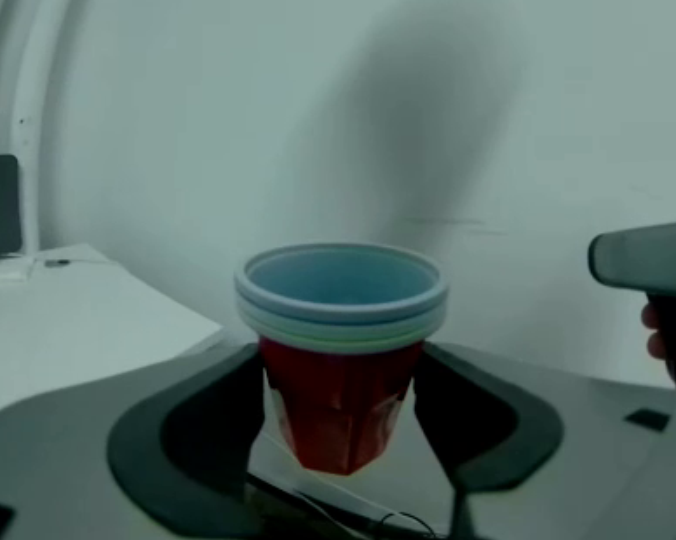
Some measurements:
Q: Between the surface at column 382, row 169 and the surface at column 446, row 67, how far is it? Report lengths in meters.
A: 0.188 m
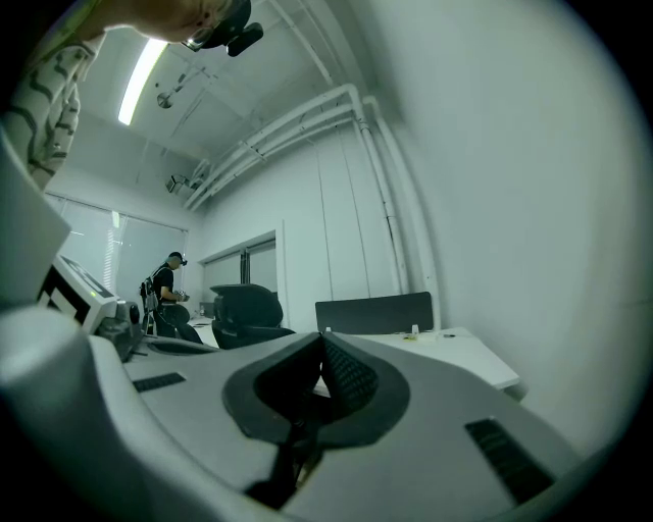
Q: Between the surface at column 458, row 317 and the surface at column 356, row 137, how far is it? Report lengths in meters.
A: 1.790 m
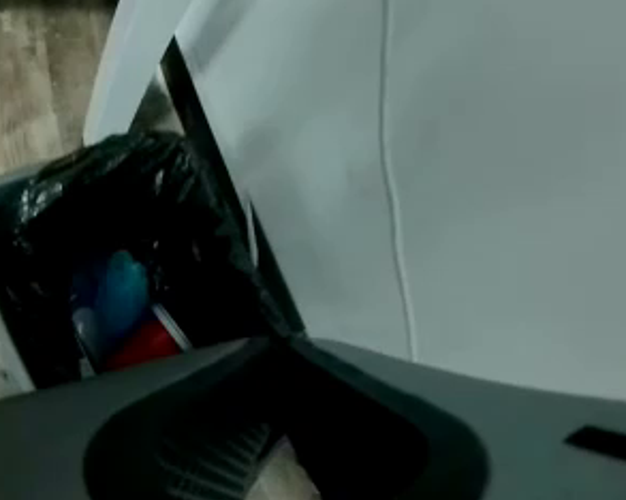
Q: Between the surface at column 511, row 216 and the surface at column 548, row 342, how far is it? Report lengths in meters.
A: 0.137 m
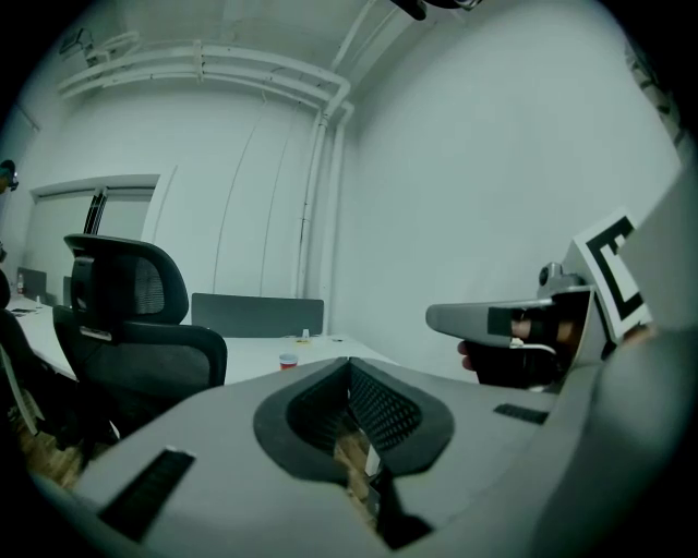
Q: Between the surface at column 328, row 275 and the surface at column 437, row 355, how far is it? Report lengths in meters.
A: 0.819 m
